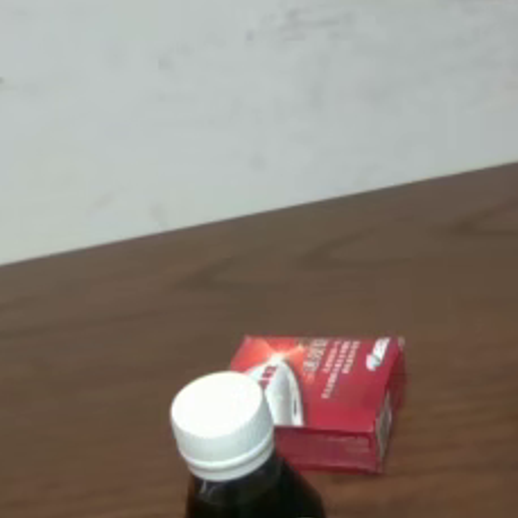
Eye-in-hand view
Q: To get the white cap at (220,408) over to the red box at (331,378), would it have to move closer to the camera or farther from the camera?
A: farther
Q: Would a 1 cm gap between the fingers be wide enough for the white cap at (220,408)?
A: no
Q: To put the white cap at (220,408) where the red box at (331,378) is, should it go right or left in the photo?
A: right
